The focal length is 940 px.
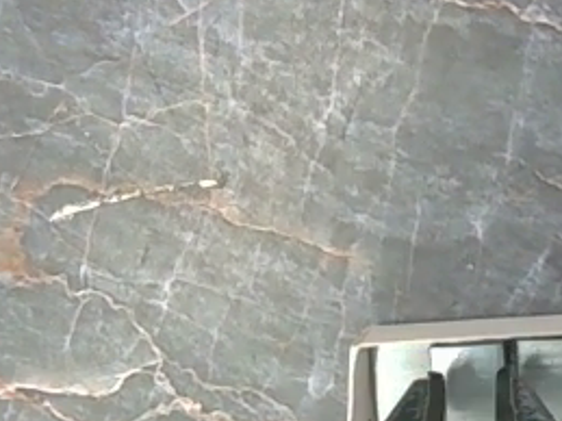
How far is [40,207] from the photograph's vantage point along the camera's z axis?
18.8 cm

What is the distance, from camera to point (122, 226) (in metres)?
0.183

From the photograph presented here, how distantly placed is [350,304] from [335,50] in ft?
0.147

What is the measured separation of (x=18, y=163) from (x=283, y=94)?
2.08 inches

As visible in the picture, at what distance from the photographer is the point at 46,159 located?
0.187m

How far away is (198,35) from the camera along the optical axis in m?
0.175

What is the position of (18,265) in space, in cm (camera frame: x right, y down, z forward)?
(-4.8, 1.1, 19.1)

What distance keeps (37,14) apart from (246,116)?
0.138 feet

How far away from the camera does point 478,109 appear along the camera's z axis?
0.524 ft

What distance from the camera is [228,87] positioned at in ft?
0.570

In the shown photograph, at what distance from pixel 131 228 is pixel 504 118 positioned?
2.83 inches

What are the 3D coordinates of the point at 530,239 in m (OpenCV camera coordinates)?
(0.043, 0.005, 0.159)

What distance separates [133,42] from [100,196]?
29 millimetres

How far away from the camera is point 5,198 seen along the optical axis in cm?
19.0

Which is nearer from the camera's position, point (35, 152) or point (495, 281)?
point (495, 281)

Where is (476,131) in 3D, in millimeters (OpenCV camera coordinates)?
(34, -14, 160)

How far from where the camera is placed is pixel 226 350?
17.9 cm

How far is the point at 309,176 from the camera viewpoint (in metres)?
0.171

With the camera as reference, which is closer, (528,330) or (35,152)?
(528,330)
